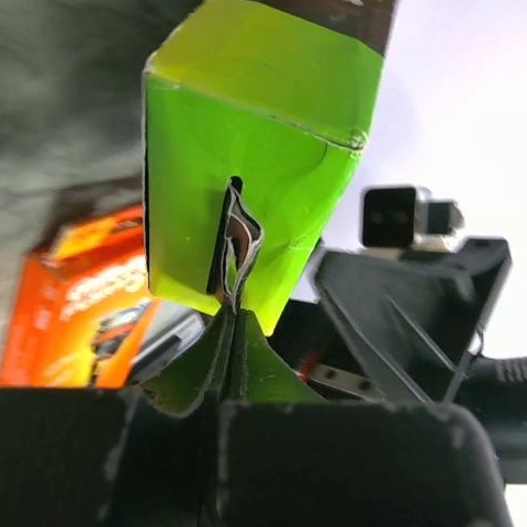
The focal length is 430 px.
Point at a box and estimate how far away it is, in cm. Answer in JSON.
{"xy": [261, 88], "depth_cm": 11.3}
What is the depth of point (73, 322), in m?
0.216
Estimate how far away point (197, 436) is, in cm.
4.9
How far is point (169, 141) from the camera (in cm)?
12.1
